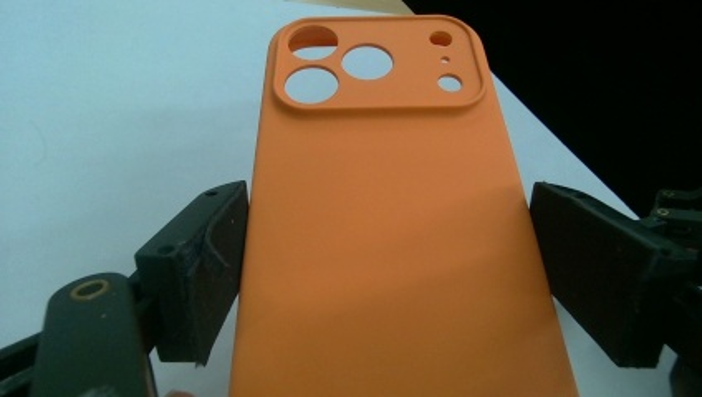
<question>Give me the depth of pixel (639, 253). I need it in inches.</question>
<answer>2.4 in</answer>
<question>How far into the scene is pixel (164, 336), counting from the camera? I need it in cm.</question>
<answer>6.6 cm</answer>
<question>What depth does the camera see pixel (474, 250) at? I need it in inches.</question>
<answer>3.2 in</answer>
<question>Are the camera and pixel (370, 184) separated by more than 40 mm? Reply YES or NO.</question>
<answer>YES</answer>
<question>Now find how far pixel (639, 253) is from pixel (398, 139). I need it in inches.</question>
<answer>2.2 in</answer>
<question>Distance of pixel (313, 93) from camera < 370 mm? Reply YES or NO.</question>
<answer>YES</answer>
